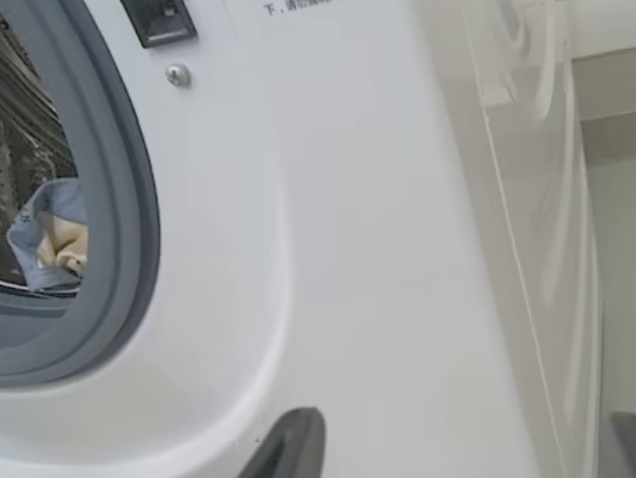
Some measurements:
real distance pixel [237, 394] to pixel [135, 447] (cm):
10.7
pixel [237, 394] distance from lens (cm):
35.5
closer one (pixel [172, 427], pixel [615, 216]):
pixel [172, 427]
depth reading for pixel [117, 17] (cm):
26.7
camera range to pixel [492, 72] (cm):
28.5
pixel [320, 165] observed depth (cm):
25.1
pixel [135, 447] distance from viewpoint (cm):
42.5
